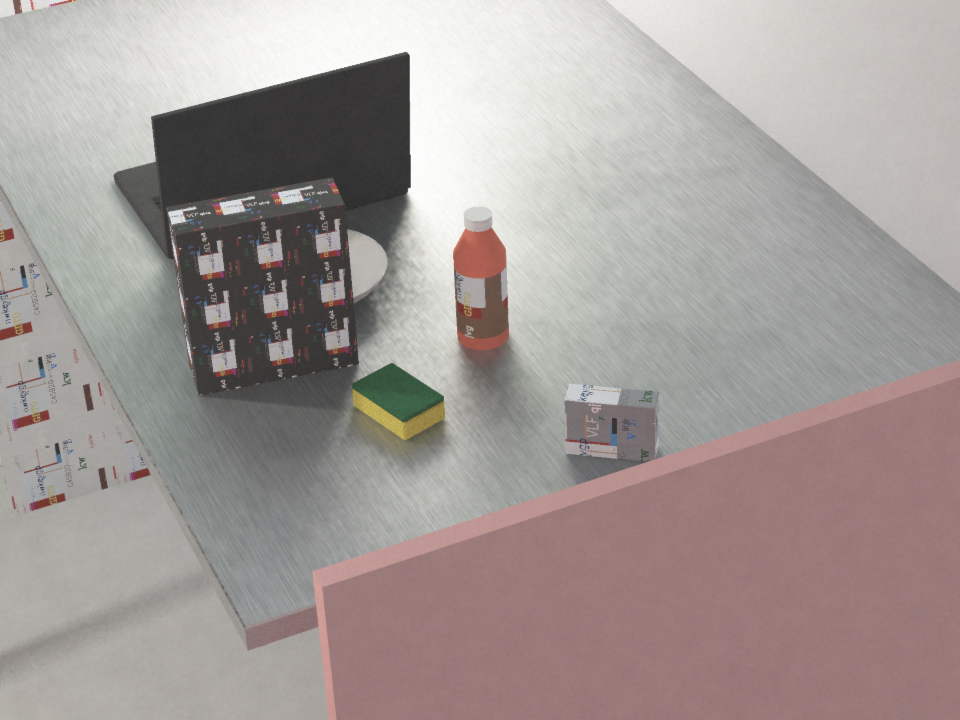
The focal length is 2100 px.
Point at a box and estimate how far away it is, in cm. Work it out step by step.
Position in the image: (611, 422)
Endpoints: (565, 418), (658, 427)
Size in the image = sqrt((658 - 565)**2 + (427 - 418)**2) = 93 px
Real size ~ 9.3 cm
Distance from the camera = focal length * real size / size in the image = 2100 * 9.3 / 93 = 210.0 cm
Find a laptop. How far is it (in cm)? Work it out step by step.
Position in the image: (281, 143)
Endpoints: (125, 196), (409, 123)
Size in the image = sqrt((409 - 125)**2 + (196 - 123)**2) = 293 px
Real size ~ 36.3 cm
Distance from the camera = focal length * real size / size in the image = 2100 * 36.3 / 293 = 260.2 cm
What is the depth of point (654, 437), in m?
2.082
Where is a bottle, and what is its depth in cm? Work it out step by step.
Position in the image: (480, 283)
Endpoints: (477, 206), (483, 349)
Size in the image = sqrt((483 - 477)**2 + (349 - 206)**2) = 143 px
Real size ~ 16.1 cm
Distance from the camera = focal length * real size / size in the image = 2100 * 16.1 / 143 = 236.4 cm
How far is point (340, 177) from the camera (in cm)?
248.0
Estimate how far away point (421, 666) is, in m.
1.639
